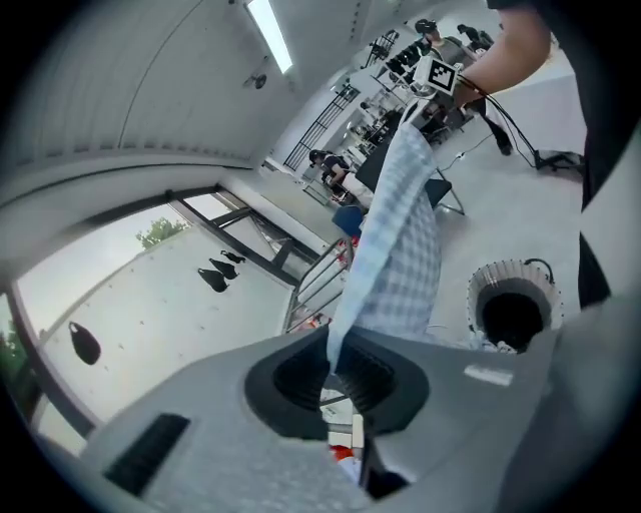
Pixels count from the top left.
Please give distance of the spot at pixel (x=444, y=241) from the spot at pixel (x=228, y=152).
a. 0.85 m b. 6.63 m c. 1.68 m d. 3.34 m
d.
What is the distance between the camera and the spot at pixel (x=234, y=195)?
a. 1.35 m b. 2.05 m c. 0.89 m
b.
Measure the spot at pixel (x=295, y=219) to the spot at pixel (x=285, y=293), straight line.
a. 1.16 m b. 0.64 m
a.
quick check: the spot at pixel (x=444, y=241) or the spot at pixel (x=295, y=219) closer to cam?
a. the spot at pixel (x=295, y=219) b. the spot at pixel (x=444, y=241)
b.
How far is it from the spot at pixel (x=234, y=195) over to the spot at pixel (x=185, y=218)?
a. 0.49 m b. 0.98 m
b.
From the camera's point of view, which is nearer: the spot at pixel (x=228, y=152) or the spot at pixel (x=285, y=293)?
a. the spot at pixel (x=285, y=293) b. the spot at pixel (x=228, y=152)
a.
